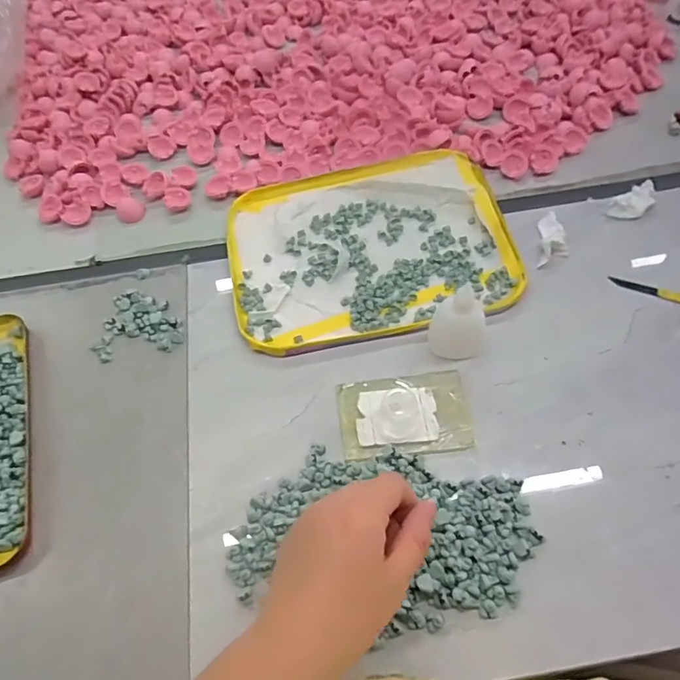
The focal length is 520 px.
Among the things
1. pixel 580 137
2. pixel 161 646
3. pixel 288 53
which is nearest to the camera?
pixel 161 646

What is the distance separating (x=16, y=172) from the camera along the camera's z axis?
0.62 m

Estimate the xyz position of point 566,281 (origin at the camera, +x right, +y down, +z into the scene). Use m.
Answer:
(0.218, -0.056, 0.503)

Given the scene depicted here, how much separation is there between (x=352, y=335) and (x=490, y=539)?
20.6 centimetres

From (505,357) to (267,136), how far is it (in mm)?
382

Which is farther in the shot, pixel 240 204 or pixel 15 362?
pixel 240 204

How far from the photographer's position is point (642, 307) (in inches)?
19.01

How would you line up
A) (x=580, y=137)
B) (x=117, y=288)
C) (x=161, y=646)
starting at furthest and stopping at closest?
(x=580, y=137) > (x=117, y=288) > (x=161, y=646)

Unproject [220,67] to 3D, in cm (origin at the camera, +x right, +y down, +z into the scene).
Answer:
(-15.9, -36.4, 69.5)

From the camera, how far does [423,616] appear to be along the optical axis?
0.36 metres

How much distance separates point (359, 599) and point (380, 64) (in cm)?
62.7

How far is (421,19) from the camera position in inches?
28.15

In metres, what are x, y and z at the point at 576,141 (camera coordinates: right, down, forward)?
(0.266, -0.224, 0.588)

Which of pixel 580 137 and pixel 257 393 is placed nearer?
pixel 257 393

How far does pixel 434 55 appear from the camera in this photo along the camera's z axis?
2.229ft

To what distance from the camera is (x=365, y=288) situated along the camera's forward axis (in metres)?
0.50

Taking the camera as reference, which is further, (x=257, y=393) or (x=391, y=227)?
(x=391, y=227)

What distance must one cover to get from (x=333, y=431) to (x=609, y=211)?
36.8 centimetres

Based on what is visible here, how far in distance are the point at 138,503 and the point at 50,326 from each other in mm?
205

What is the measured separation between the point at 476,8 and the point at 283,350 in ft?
1.99

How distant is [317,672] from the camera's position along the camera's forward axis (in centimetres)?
25.3

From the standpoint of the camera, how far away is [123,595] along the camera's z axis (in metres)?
0.38

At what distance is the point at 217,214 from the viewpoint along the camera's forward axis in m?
0.58
